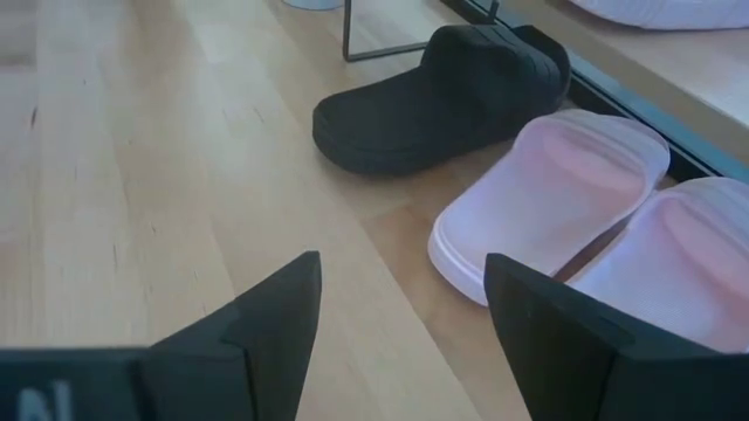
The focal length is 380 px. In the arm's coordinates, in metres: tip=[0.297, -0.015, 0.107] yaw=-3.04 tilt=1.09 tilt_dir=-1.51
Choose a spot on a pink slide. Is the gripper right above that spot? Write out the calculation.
Pink slide: at (581, 170)
Where the gripper would land: (375, 396)
Offset right in the picture ≈ 0.163 m
Offset up in the picture ≈ 0.163 m
Picture right, in the arm's axes = (cos(yaw), sin(yaw)) = (cos(-3.04), sin(-3.04)) = (-0.995, -0.101)
Picture up, in the arm's axes = (-sin(yaw), cos(yaw)) = (0.101, -0.995)
Move = offset right * picture right + offset up * picture up = 0.163 * (-0.995, -0.101) + 0.163 * (0.101, -0.995) = (-0.146, -0.179) m
New position = tip + move = (0.297, -0.015) + (-0.146, -0.179) = (0.151, -0.194) m
Distance to move = sqrt((-0.146)^2 + (-0.179)^2) = 0.231 m
Lined up (within 0.02 m)? 0.231 >= 0.02, so no
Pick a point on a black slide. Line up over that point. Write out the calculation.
Black slide: at (487, 82)
Where the gripper would land: (375, 396)
Offset right in the picture ≈ 0.099 m
Offset up in the picture ≈ 0.253 m
Picture right, in the arm's axes = (cos(yaw), sin(yaw)) = (cos(-3.04), sin(-3.04)) = (-0.995, -0.101)
Picture up, in the arm's axes = (-sin(yaw), cos(yaw)) = (0.101, -0.995)
Move = offset right * picture right + offset up * picture up = 0.099 * (-0.995, -0.101) + 0.253 * (0.101, -0.995) = (-0.073, -0.262) m
New position = tip + move = (0.297, -0.015) + (-0.073, -0.262) = (0.224, -0.277) m
Distance to move = sqrt((-0.073)^2 + (-0.262)^2) = 0.272 m
Already lined up (within 0.02 m)? 0.272 >= 0.02, so no
